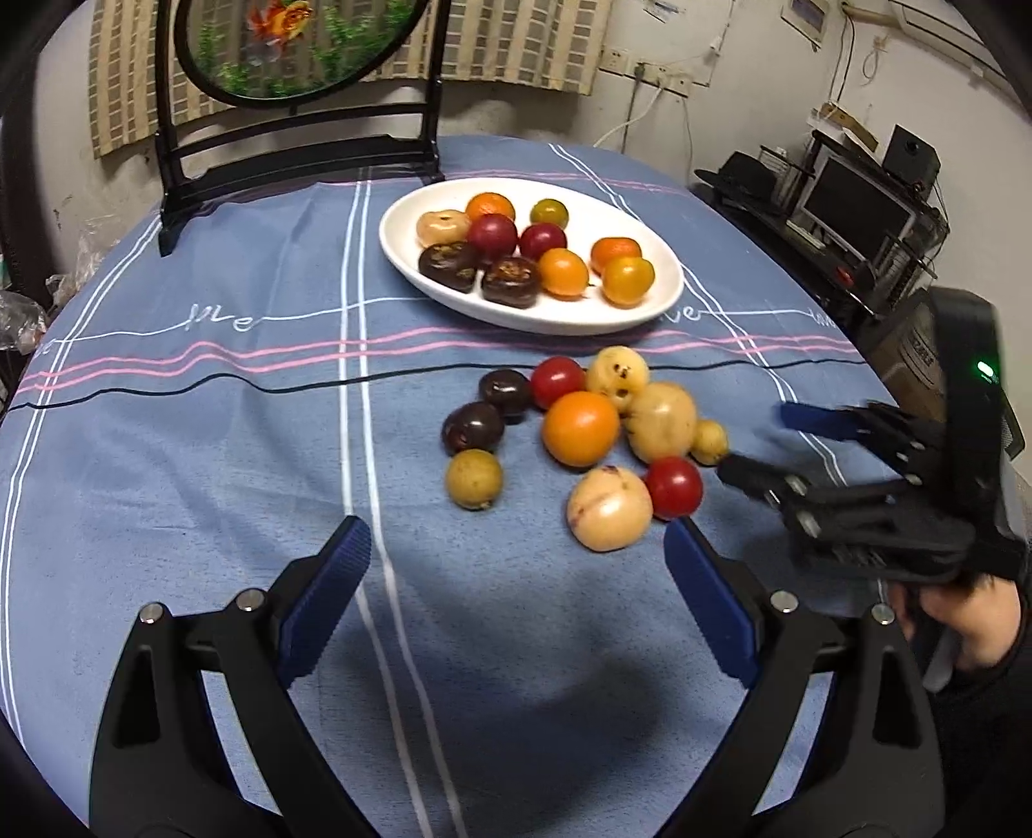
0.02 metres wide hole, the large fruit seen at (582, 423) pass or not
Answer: No
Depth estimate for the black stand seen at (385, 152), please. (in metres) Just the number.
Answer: 0.394
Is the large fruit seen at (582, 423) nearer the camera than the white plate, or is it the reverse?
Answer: large fruit
